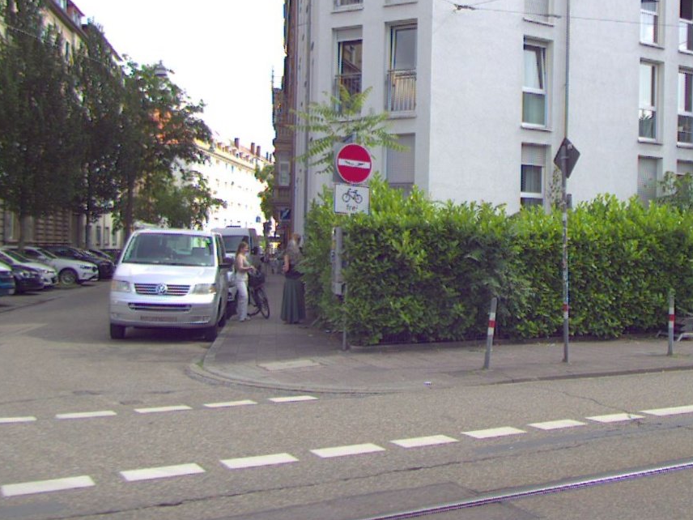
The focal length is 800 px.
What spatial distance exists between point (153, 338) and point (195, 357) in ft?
8.24

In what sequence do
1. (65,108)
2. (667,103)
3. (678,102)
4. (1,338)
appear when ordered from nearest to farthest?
(1,338)
(667,103)
(678,102)
(65,108)

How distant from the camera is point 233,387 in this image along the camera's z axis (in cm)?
871

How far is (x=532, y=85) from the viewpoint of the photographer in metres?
20.9

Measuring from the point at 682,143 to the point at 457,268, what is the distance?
553 inches

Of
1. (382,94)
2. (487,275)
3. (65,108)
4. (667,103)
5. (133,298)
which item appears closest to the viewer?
(487,275)

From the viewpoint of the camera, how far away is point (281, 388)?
8.70 m

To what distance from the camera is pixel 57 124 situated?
102 ft

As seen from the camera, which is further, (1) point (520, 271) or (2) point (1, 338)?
(1) point (520, 271)

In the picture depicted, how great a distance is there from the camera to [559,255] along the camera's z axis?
13.5 meters

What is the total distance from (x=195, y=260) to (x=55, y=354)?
36.5 ft

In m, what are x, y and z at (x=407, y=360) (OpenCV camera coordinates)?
(0.81, 1.26, 10.33)

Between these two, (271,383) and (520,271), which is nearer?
(271,383)

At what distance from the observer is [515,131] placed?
2038 cm

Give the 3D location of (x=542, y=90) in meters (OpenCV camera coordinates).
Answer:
(5.25, -4.36, 20.98)

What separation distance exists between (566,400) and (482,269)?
4700 mm

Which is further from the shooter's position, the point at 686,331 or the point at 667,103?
the point at 667,103

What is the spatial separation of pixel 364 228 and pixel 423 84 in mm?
8250

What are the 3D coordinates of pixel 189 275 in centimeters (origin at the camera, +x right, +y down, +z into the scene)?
(-268, 25, 1385)

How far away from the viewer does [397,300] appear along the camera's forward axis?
473 inches

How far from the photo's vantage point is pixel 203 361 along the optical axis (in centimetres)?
1061

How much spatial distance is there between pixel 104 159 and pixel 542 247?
106ft

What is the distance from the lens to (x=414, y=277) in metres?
12.2
